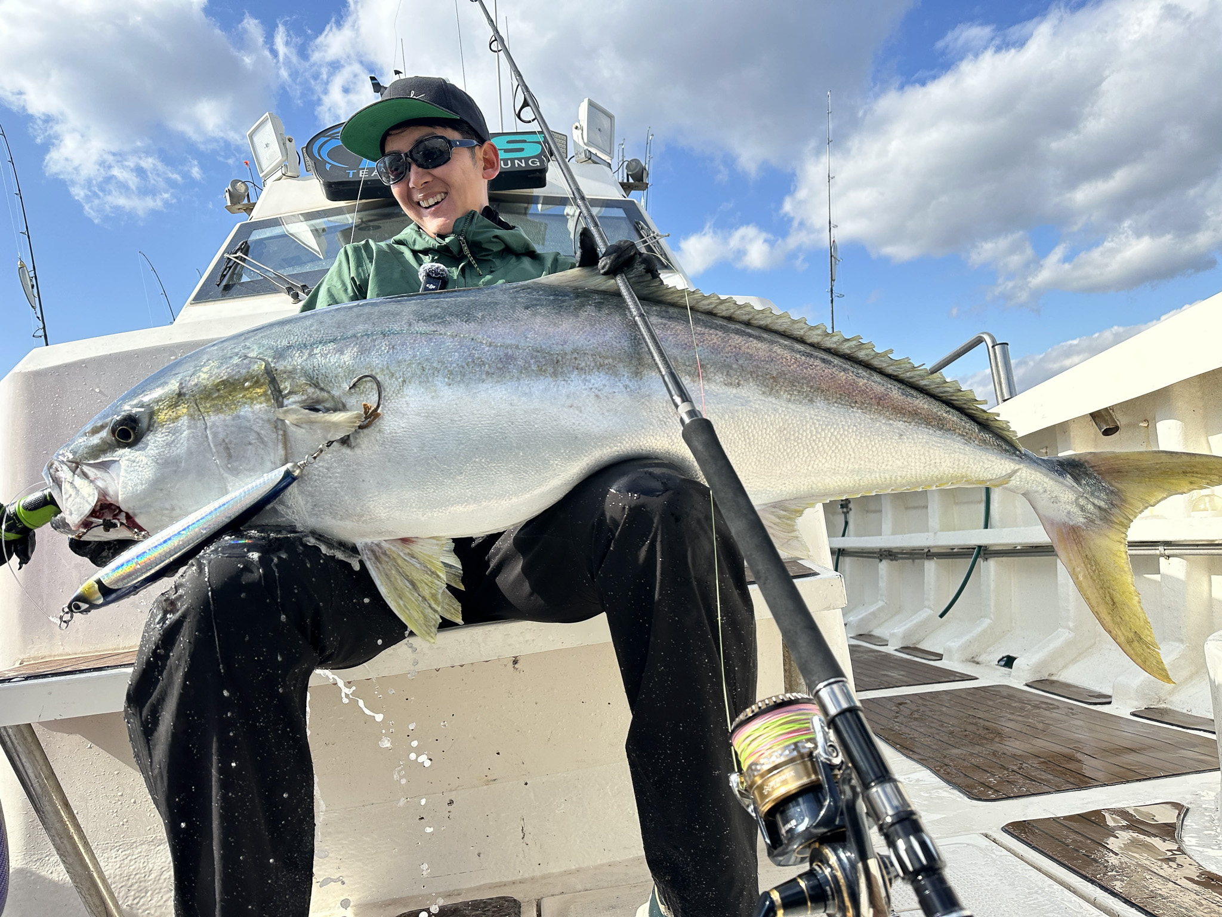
> How long is the dark sunglasses, measured along its longest visible side? Tell me briefly.
14 cm.
> Which object has the greater depth, the green hose at (x=973, y=559) or the black cap with green brim? Answer in a sentence.
I'd go with the green hose.
> distance from camera to the dark sunglasses? Tell me briefly.
Estimated at 125 cm.
> If you stretched a string from the green hose at (x=973, y=559) straight to the reel spool at (x=787, y=774), how long would it be? Tell me briefly.
About 197 cm.
